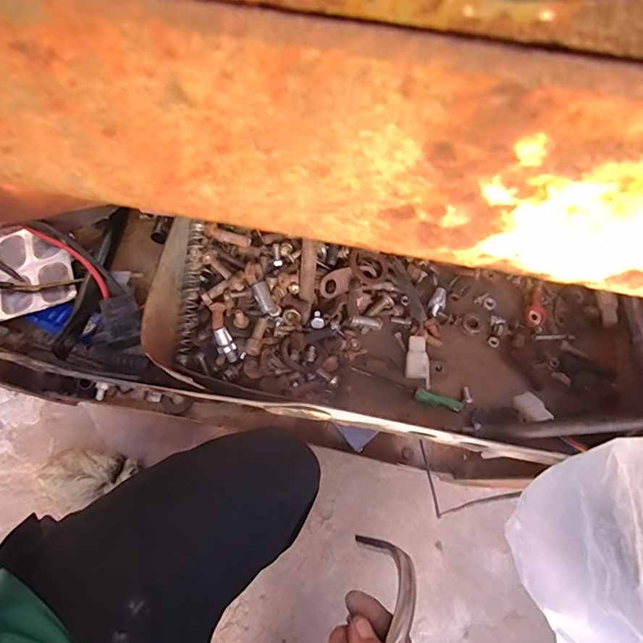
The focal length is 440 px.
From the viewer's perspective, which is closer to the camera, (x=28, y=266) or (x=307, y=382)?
(x=307, y=382)

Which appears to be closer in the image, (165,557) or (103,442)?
(165,557)

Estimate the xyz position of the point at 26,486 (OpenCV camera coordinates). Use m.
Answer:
(-0.494, 0.276, 0.734)

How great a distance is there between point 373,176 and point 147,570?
1.598 feet

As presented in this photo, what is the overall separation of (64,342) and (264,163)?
0.307 m

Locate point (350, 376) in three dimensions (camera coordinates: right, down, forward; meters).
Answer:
(0.022, 0.042, 0.331)

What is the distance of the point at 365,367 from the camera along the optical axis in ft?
1.097

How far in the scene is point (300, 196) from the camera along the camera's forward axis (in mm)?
67

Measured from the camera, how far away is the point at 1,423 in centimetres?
76.7

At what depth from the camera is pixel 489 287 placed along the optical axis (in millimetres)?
360

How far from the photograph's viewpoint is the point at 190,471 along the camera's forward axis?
51.1cm

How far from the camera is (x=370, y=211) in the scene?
6.7 cm

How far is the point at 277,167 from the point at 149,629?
1.567 feet

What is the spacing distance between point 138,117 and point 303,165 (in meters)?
0.022

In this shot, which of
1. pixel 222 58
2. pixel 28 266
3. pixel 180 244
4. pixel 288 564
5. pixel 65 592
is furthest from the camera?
pixel 288 564

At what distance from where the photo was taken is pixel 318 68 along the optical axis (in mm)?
45

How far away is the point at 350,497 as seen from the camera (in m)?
0.736

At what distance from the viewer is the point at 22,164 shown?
74 millimetres

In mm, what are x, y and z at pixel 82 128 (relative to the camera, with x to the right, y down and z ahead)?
(-34, -27, 62)

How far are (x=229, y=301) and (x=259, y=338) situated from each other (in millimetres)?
37

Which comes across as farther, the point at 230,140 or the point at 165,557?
the point at 165,557

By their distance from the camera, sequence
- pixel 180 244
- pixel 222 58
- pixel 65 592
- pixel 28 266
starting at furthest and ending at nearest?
pixel 65 592
pixel 28 266
pixel 180 244
pixel 222 58

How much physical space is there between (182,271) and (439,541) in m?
0.636
